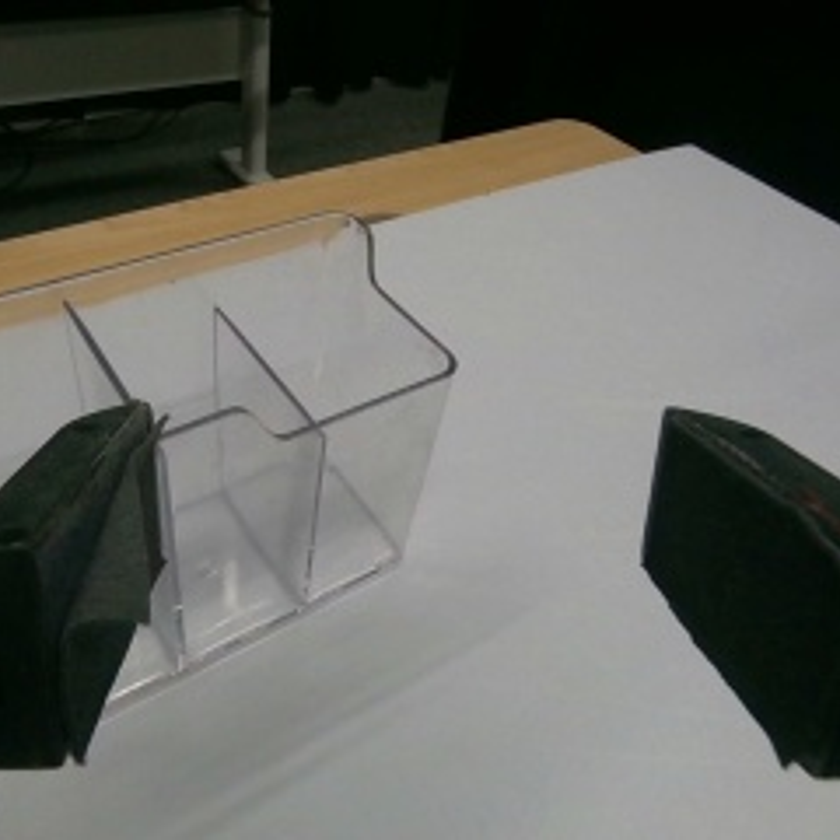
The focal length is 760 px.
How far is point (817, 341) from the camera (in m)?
0.379
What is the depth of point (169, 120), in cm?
206.6
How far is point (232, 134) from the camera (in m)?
2.029
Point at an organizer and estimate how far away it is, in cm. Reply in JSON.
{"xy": [285, 453], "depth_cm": 17.7}
